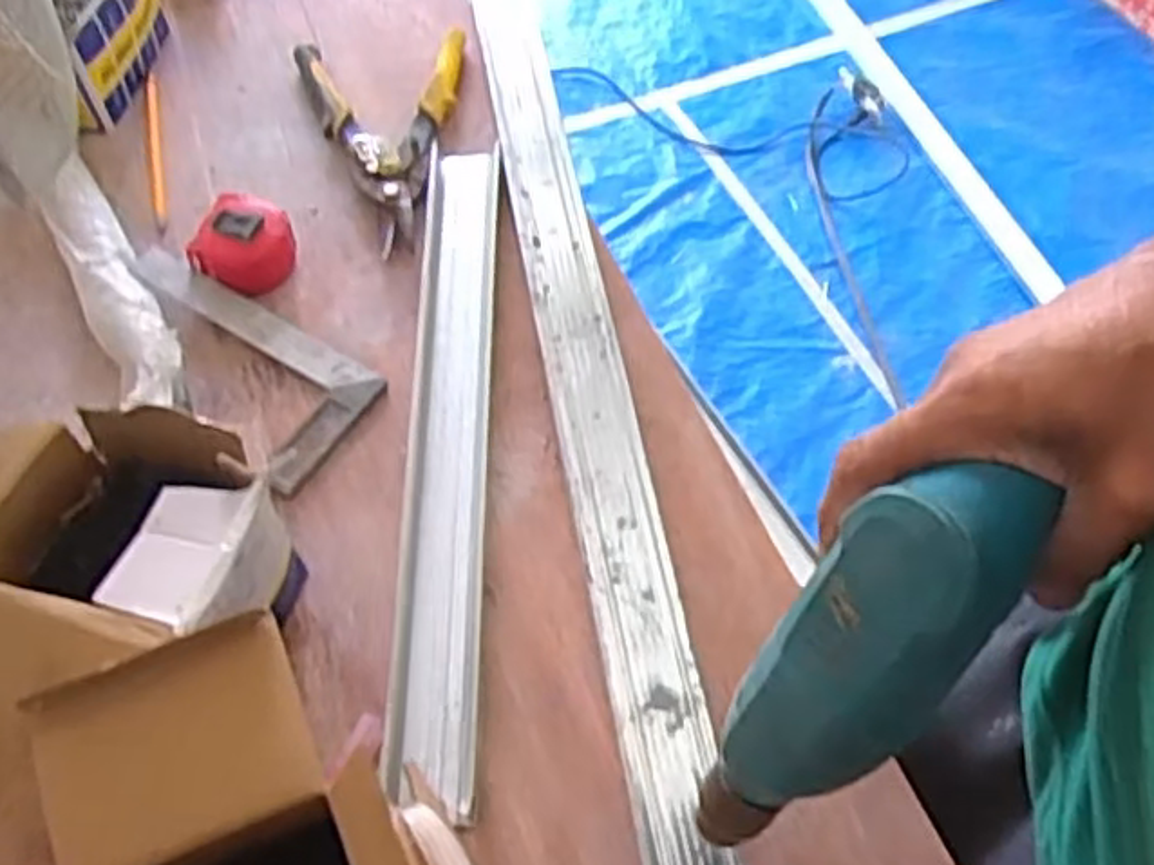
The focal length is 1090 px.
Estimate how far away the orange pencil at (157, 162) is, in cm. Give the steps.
Edge pixels: (149, 73), (161, 233)
Physical span across the view ~ 12.3 cm
Apparent span = sqrt((161 - 149)**2 + (233 - 73)**2) = 160 px
Distance from the camera = focal length * physical span / apparent span = 1090 * 12.3 / 160 = 83.8 cm
